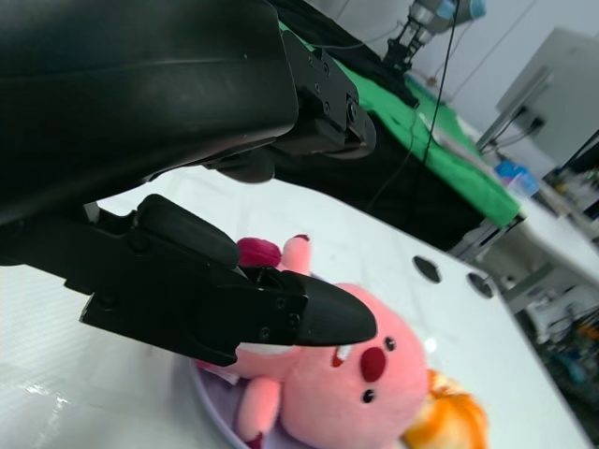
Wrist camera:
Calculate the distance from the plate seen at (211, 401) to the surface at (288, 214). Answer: 0.298 meters
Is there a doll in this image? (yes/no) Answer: Yes
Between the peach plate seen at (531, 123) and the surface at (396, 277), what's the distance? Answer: I don't see any peach plate in this image.
